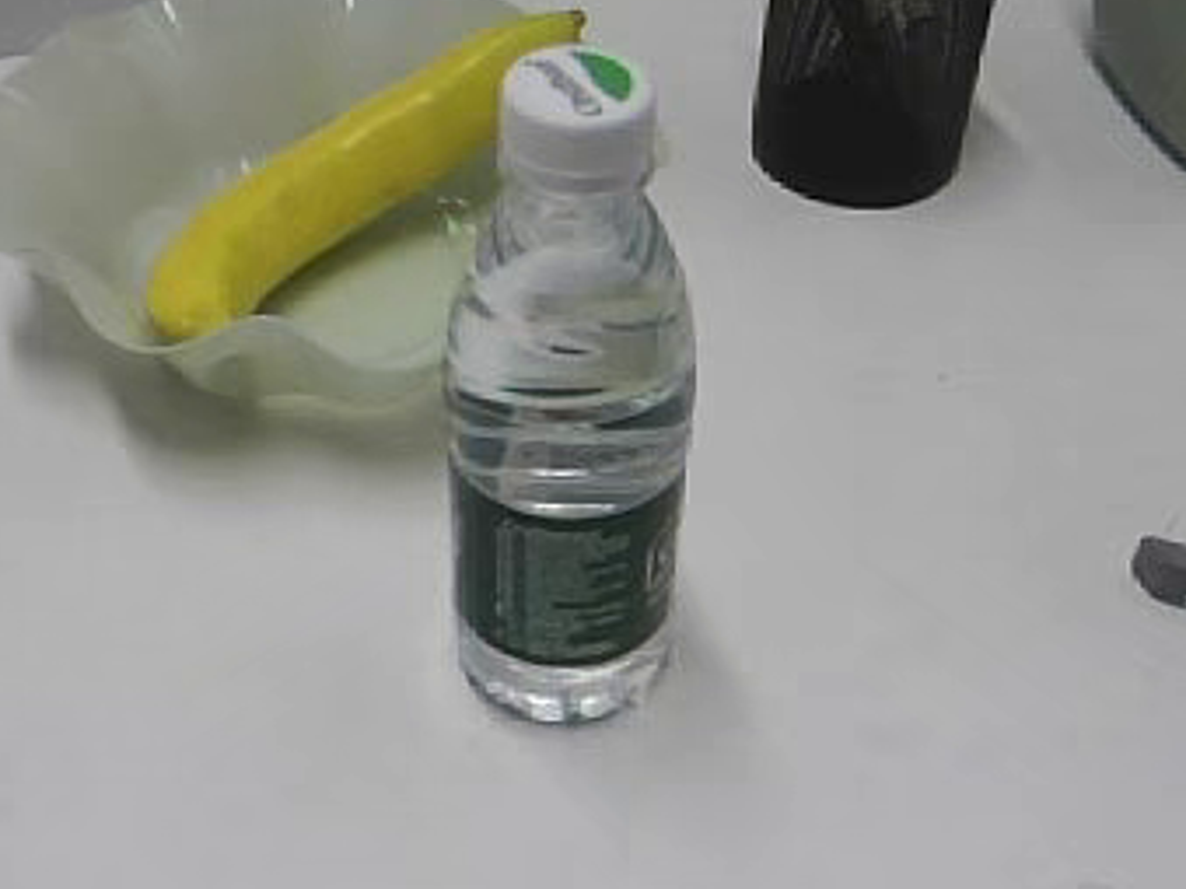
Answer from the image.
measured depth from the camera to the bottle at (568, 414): 14.7 inches
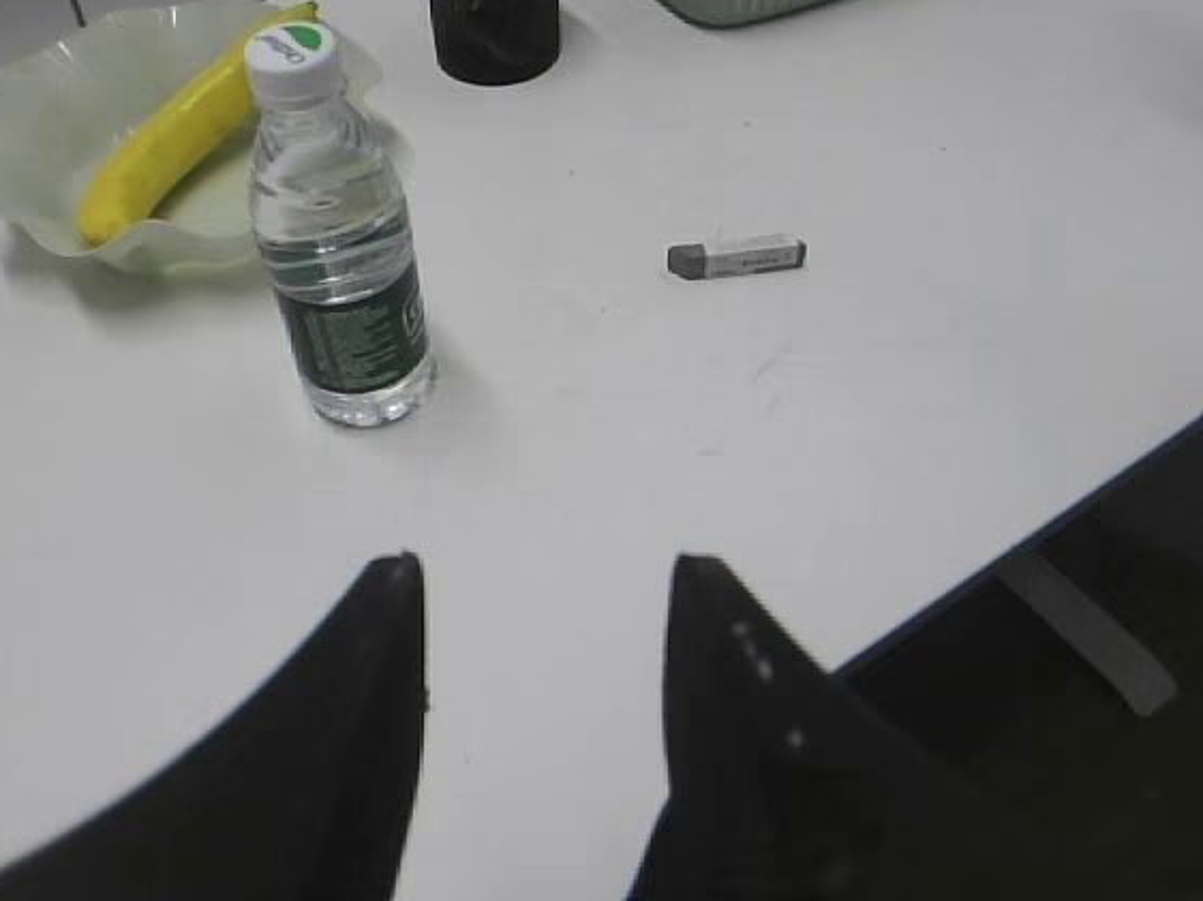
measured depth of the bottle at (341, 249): 15.0 inches
